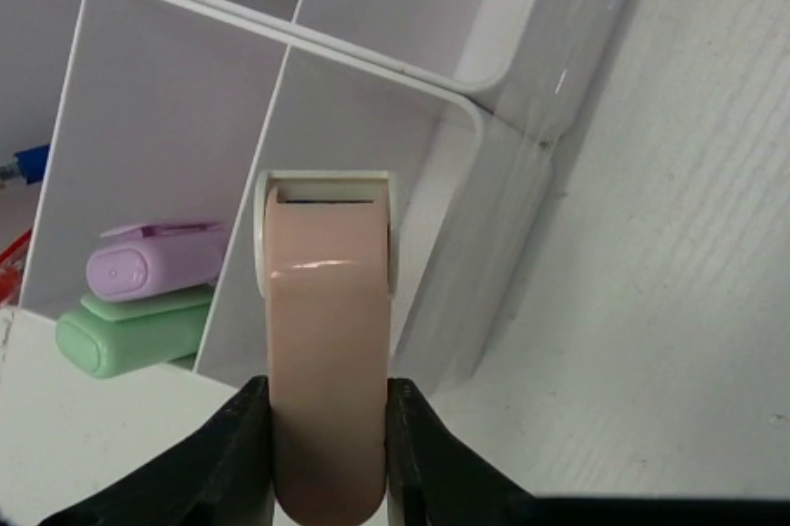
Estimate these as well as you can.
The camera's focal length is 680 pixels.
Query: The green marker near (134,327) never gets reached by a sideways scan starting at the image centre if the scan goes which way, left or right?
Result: Right.
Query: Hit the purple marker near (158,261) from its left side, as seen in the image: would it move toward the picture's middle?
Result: Yes.
